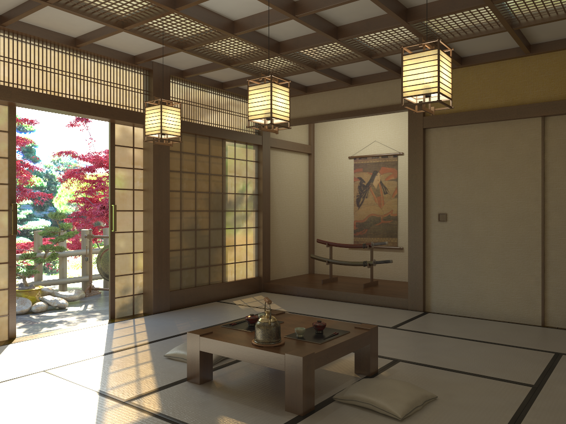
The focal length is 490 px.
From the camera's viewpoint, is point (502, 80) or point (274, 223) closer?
point (502, 80)

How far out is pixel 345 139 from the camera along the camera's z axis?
8.20 metres

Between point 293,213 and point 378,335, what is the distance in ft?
12.2

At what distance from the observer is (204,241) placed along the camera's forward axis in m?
6.58

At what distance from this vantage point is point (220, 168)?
684cm

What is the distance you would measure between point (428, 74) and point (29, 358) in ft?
12.2

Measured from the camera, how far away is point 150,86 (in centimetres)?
582

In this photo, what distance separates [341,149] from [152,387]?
570 cm

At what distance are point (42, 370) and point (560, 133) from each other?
5347 millimetres

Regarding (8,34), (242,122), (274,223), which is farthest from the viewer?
(274,223)

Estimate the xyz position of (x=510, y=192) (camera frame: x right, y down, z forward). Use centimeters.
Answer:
(251, -21, 541)

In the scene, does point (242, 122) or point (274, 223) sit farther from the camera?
point (274, 223)

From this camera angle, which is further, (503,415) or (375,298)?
(375,298)

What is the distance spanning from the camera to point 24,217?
423 inches

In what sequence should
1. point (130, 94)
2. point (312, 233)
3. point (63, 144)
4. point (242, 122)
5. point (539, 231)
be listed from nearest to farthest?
point (539, 231) < point (130, 94) < point (242, 122) < point (312, 233) < point (63, 144)

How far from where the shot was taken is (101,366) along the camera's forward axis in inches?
151

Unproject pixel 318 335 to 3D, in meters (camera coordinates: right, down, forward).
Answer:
(0.24, 0.86, 3.41)

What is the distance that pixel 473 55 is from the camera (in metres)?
5.57

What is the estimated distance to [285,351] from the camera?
3.04 metres

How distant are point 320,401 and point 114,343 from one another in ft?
7.41

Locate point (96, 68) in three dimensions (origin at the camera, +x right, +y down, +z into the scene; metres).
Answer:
(-2.02, -1.55, 5.30)

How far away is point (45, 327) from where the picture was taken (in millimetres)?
5599

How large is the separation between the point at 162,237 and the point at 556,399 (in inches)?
170
